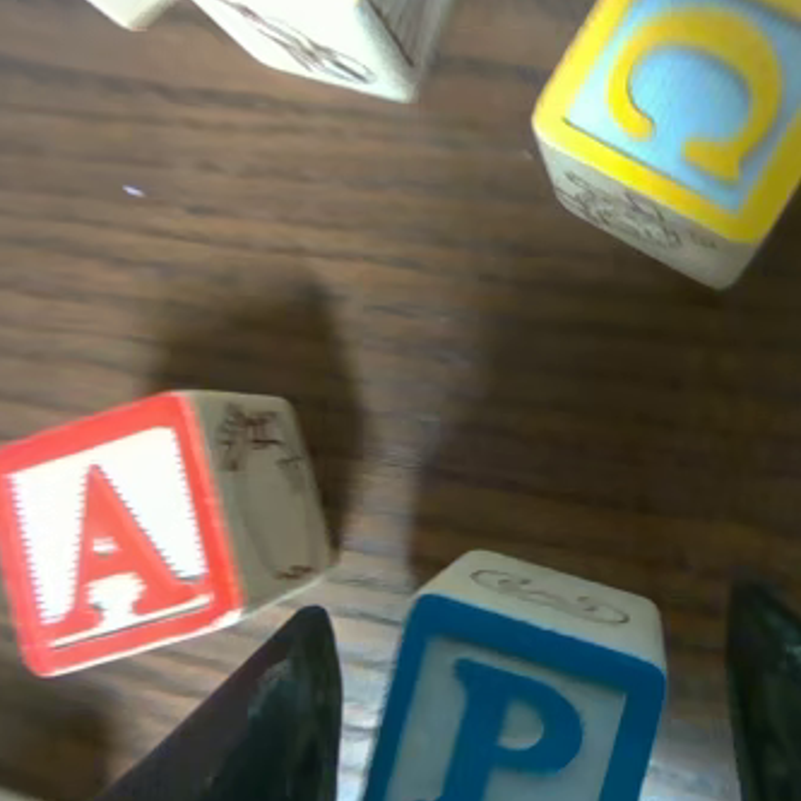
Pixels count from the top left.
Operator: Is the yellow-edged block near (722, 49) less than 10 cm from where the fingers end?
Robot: Yes.
